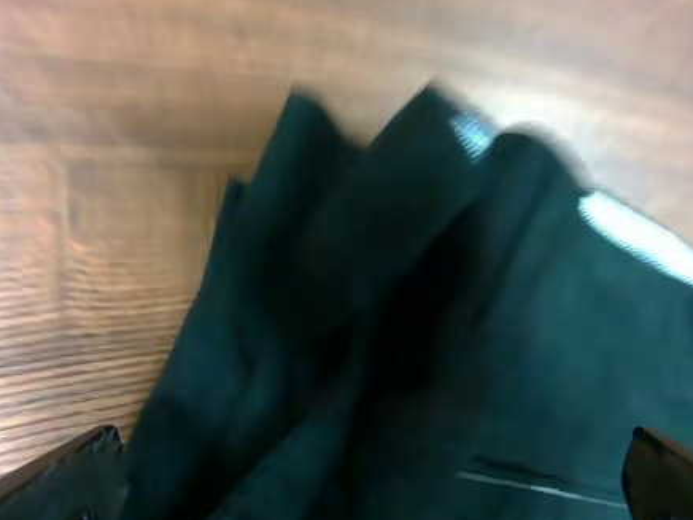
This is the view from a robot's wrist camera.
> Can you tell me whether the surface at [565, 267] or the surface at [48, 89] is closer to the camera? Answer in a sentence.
The surface at [48, 89] is in front.
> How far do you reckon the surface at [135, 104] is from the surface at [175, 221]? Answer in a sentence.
I'd say 3.1 cm.
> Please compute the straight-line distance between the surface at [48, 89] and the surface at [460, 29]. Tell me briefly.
~13.0 cm
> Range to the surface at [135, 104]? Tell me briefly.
Roughly 13.3 cm.
